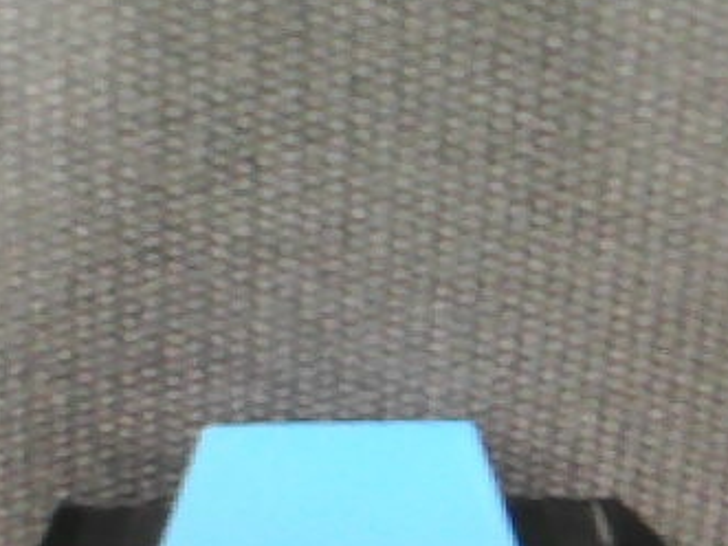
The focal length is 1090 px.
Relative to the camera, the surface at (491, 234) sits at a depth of 4.5 in.
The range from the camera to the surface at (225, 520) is 3.7 in.
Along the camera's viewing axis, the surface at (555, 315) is 4.6 in out.
